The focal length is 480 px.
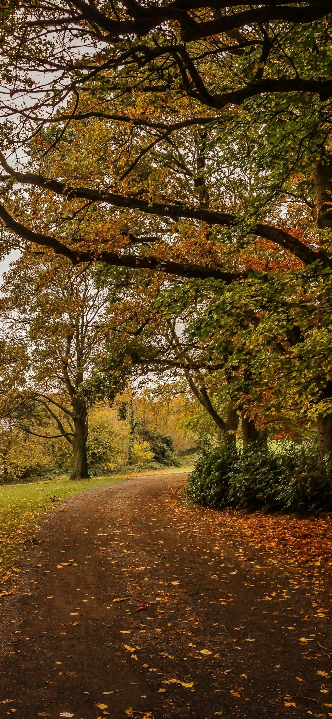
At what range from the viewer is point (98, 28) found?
22.6 feet

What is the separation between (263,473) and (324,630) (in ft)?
24.7

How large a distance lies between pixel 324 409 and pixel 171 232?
5.77m

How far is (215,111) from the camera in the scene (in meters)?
9.69

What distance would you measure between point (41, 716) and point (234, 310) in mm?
5850

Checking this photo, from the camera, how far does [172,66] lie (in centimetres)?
682

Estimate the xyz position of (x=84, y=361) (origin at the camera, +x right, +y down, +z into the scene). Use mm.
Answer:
(-3236, 66, 19281)

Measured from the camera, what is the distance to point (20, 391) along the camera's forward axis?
859 inches

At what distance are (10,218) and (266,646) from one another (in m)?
7.41

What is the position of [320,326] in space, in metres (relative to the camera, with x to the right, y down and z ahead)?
(2.58, -0.55, 8.05)

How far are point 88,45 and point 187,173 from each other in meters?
8.13

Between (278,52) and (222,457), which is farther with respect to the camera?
(222,457)

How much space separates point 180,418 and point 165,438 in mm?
20891

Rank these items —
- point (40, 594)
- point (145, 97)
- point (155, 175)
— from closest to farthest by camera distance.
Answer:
point (40, 594)
point (145, 97)
point (155, 175)

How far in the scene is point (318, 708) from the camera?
359 centimetres

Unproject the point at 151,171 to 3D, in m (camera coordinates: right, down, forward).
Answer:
(-0.37, -4.87, 12.48)

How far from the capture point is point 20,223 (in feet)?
30.6

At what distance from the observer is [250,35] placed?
9109 mm

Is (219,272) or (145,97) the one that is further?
(219,272)

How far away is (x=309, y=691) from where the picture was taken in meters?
3.84

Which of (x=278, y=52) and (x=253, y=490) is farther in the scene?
(x=253, y=490)

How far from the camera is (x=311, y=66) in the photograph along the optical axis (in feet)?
24.3

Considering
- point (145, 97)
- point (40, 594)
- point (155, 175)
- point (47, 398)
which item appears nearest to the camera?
point (40, 594)
